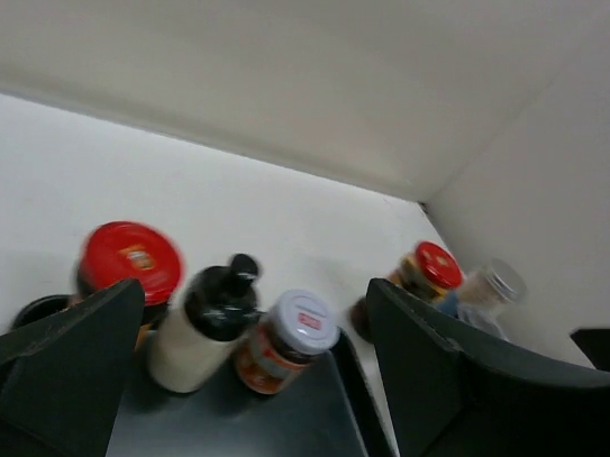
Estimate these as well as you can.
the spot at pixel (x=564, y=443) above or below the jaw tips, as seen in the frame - below
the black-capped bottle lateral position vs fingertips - 4.5 cm to the left
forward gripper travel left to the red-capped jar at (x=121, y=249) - 9.1 cm
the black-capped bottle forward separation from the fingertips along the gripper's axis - 6.9 cm
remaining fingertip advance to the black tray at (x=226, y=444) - 2.0 cm
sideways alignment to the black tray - 3.0 cm to the left
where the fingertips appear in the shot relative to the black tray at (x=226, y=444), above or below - above
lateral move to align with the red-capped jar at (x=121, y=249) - 8.8 cm to the left
